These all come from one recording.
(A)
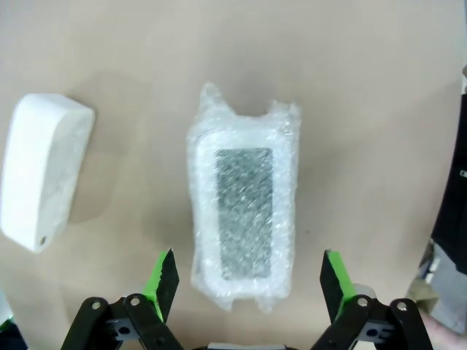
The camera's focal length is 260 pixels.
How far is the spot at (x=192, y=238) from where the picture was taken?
25.5 centimeters
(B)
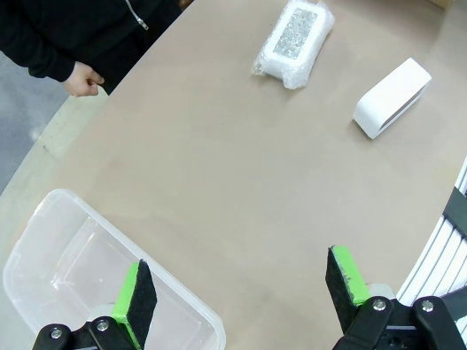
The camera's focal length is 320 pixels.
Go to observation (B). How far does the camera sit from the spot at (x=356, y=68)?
50.4 centimeters
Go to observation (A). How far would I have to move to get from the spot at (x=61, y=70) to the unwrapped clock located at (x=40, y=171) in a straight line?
11.7 centimeters
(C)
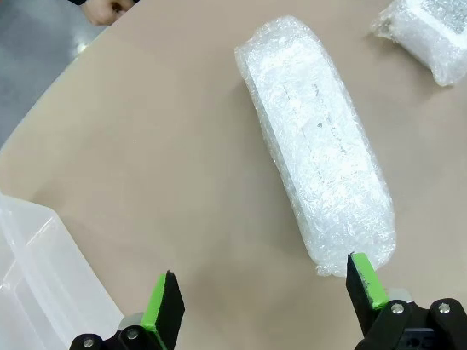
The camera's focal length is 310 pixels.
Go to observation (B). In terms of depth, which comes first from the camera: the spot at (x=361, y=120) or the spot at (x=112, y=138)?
the spot at (x=361, y=120)
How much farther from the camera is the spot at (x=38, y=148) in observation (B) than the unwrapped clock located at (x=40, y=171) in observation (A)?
147.6 centimeters
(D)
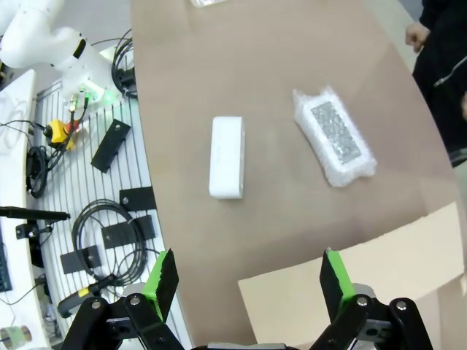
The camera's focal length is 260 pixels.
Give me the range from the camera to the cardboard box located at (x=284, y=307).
31.5 centimeters
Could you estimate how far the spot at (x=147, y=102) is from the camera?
53.9 centimeters
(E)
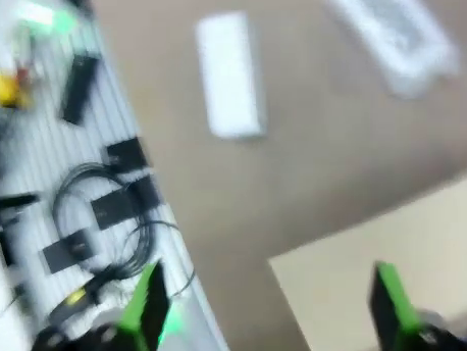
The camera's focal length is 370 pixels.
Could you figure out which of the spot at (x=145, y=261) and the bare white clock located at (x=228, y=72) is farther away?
the spot at (x=145, y=261)
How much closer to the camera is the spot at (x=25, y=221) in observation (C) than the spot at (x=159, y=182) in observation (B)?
29.2 centimeters
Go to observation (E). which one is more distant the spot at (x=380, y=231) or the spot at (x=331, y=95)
the spot at (x=331, y=95)
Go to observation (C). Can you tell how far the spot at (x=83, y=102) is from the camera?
30.5 centimeters
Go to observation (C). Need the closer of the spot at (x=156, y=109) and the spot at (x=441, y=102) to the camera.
the spot at (x=441, y=102)
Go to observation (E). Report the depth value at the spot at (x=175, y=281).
65.1 centimeters
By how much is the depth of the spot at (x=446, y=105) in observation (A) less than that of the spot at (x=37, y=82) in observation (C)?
128.2 centimeters
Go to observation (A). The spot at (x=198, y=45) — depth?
21.1 centimeters
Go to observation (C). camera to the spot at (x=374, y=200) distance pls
15.6 centimeters
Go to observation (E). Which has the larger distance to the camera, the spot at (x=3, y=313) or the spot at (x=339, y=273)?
the spot at (x=3, y=313)
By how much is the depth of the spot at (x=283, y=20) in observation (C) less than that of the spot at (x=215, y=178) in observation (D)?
22.1 centimeters
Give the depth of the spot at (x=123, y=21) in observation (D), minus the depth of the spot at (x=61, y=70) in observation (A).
154.8 centimeters
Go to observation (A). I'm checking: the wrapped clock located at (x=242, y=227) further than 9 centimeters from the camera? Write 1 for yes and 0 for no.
1
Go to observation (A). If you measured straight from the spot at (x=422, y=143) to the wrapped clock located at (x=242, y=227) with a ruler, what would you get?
21.9 centimeters
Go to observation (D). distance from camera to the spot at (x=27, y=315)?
59.0 centimeters
